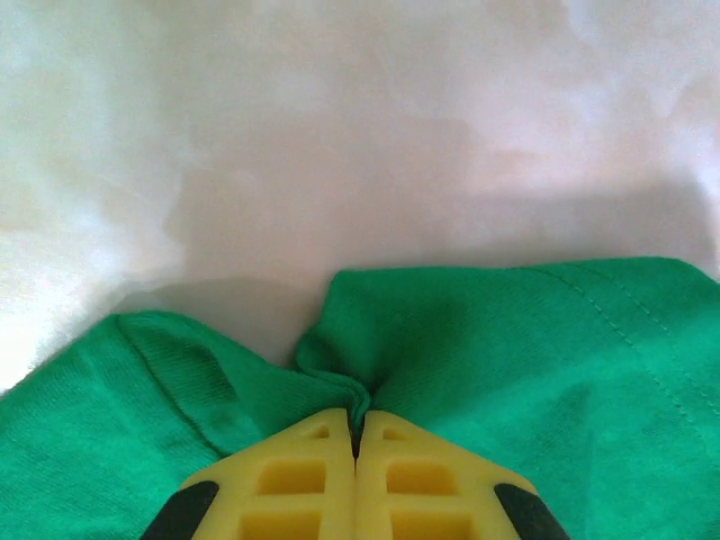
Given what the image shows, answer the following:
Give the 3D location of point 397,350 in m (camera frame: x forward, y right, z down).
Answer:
(0.094, 0.010, 0.016)

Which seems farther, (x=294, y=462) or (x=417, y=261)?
(x=417, y=261)

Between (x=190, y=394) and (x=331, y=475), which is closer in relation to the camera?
(x=331, y=475)

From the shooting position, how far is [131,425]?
8.9 cm

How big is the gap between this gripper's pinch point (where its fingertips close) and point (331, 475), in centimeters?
2.7

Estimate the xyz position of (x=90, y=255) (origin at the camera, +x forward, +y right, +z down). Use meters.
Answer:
(0.083, -0.049, -0.003)

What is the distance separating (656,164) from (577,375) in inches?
1.93

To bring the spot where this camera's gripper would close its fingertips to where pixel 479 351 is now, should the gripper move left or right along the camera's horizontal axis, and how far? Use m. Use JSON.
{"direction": "right", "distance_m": 0.026}

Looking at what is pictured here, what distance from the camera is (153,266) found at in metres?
0.085

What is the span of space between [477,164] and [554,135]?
0.056 feet

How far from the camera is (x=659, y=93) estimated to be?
9.0 centimetres

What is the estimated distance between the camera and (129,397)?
87 mm

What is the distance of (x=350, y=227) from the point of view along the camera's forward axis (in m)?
0.089

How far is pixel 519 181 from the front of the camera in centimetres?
9.1

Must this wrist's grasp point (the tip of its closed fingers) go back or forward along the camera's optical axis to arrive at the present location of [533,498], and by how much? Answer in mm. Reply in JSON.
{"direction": "back", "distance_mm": 33}

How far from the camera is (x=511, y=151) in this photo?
89 millimetres

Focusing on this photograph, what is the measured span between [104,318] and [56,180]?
0.088ft

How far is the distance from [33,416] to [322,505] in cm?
6.4

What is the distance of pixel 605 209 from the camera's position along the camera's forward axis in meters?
0.097

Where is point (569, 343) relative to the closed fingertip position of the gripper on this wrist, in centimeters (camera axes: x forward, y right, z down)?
(0.2, 4.7, -1.9)

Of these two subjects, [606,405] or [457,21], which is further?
[606,405]

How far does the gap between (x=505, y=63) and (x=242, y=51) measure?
4.9 centimetres

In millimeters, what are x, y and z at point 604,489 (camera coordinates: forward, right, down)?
(116, 67, 58)

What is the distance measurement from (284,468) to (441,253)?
0.170 ft

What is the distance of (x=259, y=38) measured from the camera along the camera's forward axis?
0.248 feet
